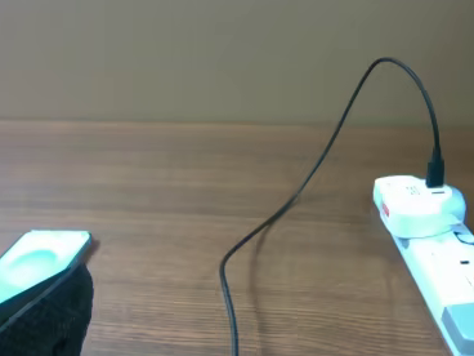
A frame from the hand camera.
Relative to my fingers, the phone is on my left.
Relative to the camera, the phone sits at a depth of 37.1 cm.
